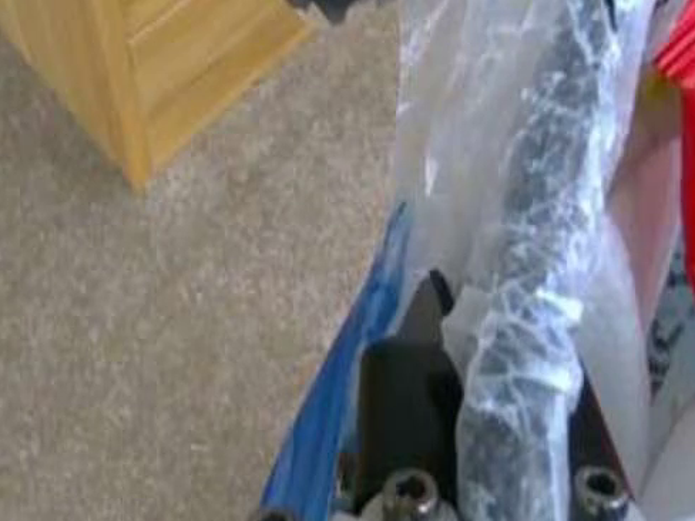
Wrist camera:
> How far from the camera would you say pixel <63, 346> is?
~17.3in
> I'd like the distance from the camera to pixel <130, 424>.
~16.6in
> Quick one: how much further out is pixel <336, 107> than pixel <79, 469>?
~5.3in
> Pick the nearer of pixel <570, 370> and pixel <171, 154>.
pixel <570, 370>
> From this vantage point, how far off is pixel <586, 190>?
~4.5in
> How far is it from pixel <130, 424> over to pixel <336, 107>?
~9.3in
